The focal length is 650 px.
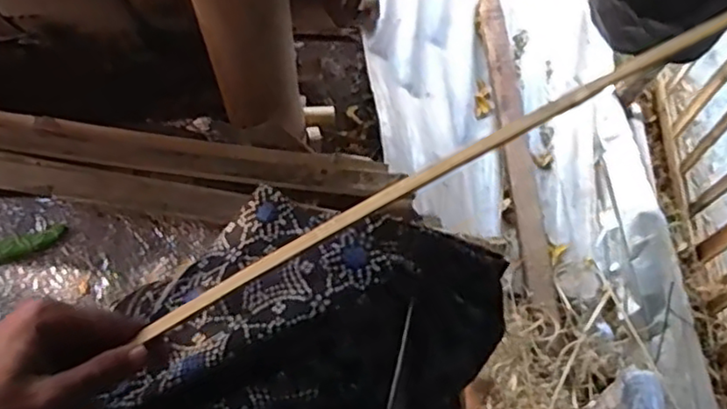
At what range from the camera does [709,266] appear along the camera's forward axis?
133.3 centimetres

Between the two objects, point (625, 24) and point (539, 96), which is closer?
point (625, 24)

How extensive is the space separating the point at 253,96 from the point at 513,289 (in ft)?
2.55

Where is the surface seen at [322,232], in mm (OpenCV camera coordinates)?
(-24, 17, 387)

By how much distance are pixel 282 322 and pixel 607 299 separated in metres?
0.96

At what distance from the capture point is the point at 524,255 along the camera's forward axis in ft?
4.16

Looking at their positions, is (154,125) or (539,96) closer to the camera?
(154,125)

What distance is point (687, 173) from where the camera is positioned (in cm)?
141.0

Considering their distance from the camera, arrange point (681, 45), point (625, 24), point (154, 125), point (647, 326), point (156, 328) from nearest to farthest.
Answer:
point (156, 328) → point (681, 45) → point (154, 125) → point (625, 24) → point (647, 326)

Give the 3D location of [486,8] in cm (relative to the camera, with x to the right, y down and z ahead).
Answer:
(28.0, -44.5, 152.2)

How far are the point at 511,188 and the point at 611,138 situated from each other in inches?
8.79

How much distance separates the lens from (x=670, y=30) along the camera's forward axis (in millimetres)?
980

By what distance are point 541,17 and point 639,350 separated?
773 millimetres

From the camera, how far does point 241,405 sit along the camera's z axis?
44.1 centimetres

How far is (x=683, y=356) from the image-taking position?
1136mm

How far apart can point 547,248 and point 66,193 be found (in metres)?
0.90

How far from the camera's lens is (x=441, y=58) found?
57.69 inches

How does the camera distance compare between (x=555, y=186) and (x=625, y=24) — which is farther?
(x=555, y=186)

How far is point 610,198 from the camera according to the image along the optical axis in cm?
132.0

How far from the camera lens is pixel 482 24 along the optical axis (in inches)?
59.55

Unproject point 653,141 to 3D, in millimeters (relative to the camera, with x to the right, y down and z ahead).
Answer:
(657, -141, 1508)

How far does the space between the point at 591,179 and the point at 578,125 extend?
0.13m

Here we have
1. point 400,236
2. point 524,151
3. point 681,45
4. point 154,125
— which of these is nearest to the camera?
point 681,45
